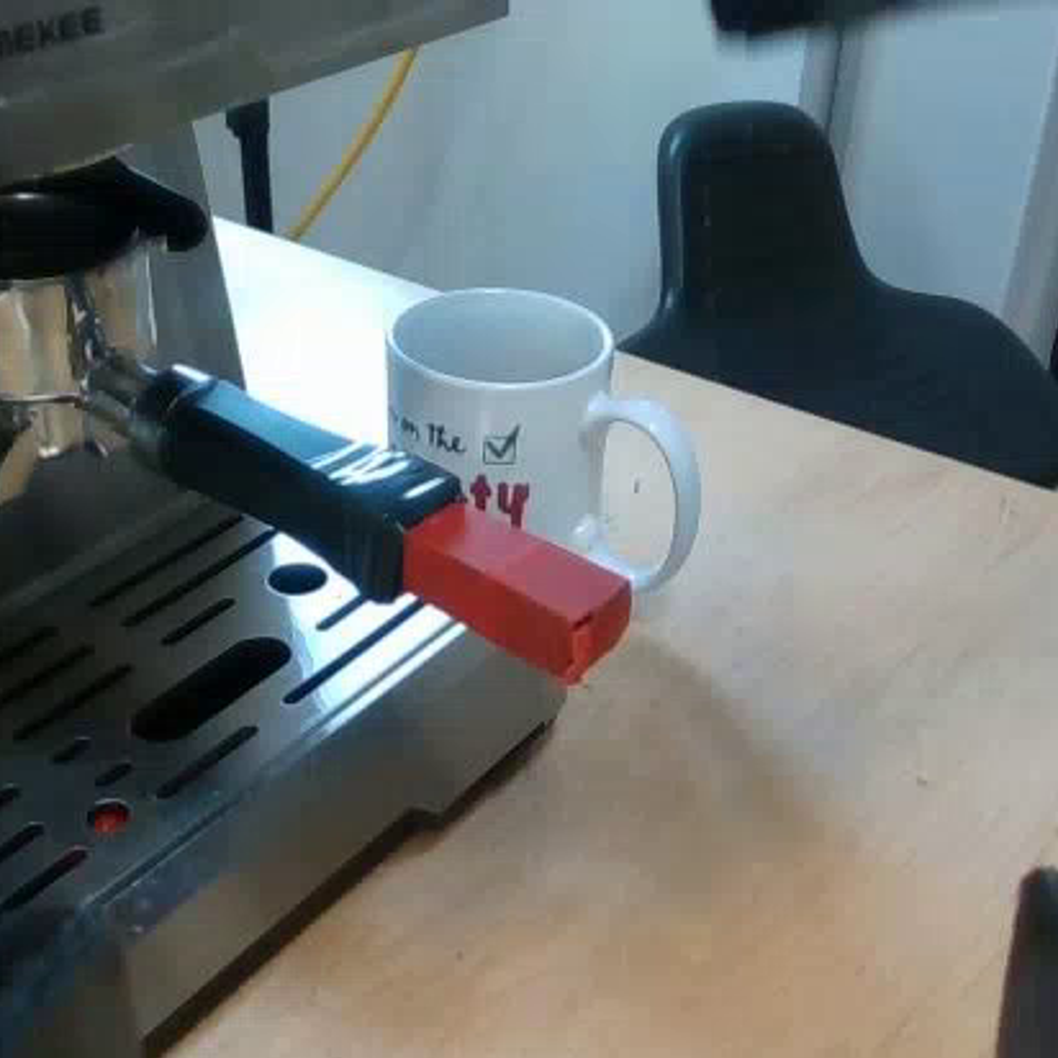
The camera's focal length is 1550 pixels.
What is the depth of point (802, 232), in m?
1.208
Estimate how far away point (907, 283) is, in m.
1.507
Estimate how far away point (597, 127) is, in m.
1.592
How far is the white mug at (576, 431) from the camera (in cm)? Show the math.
Physical size ≈ 12.5 cm
Edges: (388, 333), (700, 496)
Size in the image = √((700 - 388)² + (496 - 333)²) = 352 px
Depth = focal length · physical size / size in the image = 1550 · 12.5 / 352 = 55.0 cm
